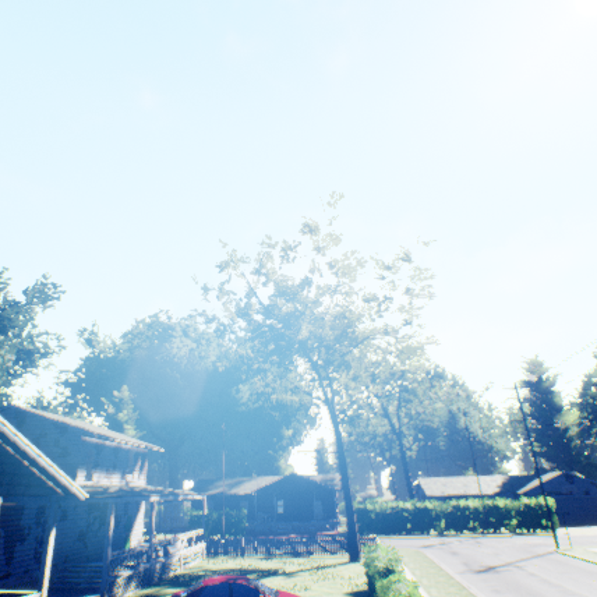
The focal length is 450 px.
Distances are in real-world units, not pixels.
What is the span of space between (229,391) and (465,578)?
55.7m

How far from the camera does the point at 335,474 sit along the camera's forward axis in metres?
65.6

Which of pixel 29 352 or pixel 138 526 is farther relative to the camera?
pixel 29 352

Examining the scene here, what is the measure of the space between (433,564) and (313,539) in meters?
9.38

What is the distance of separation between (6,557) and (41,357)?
2739 centimetres

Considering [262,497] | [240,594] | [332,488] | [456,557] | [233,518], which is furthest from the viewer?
[262,497]

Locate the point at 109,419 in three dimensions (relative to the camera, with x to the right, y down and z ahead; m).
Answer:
(-26.41, 16.87, 59.51)

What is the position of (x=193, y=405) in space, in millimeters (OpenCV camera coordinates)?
(-18772, 18842, 76393)

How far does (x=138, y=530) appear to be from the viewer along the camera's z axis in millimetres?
33023

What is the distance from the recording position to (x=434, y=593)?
66.6ft

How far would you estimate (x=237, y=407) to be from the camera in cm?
7501

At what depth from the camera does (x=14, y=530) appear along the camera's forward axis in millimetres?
20319

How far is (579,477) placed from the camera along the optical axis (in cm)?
5732

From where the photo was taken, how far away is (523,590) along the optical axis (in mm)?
21135

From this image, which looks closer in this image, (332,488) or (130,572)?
(130,572)

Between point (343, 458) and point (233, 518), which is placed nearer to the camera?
point (343, 458)

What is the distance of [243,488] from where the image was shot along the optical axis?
62018 millimetres

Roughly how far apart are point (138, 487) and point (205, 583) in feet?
56.2

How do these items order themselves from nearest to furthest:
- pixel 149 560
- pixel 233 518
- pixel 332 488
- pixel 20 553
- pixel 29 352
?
pixel 20 553 → pixel 149 560 → pixel 29 352 → pixel 233 518 → pixel 332 488

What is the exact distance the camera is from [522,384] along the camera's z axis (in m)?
79.5

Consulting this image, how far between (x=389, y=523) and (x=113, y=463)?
3119cm

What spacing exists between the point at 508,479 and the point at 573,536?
24.0 m

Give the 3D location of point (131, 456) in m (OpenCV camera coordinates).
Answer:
(-13.98, 13.23, 35.82)
